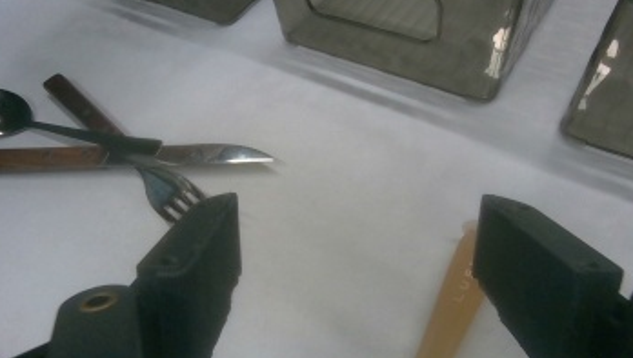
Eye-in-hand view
What's the range from the camera to the point at (224, 169)? I need it in cm.
Answer: 22.6
How far from the camera would you say the point at (459, 293) is? I need it in cm.
Answer: 15.0
Which is further into the scene, the point at (602, 280) or the point at (341, 149)?
Answer: point at (341, 149)
For this image, determine the depth of the point at (113, 35). I need it in cm.
Answer: 32.8
